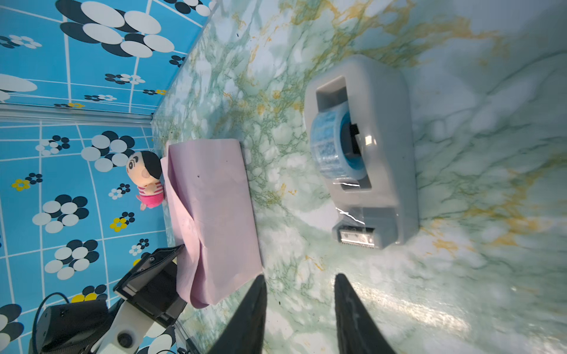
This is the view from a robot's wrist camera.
What's the z-distance of pixel (98, 293) from the camera? Maybe 26.7 inches.
How far apart, point to point, are pixel (122, 23) and pixel (521, 317)? Straight line: 24.4 inches.
Distance, pixel (173, 137) to pixel (247, 183)? I'd say 14.6 inches.
Estimate how far pixel (98, 293) lies from pixel (110, 323) in the physical scene. Best guess: 24.0 inches.
What is the distance between the camera and pixel (521, 317)? Close to 4.3 inches.
Work out how far pixel (247, 183) is from the camera's viewpoint. 11.2 inches.
Is pixel (122, 23) farther from the camera than pixel (110, 323)? yes
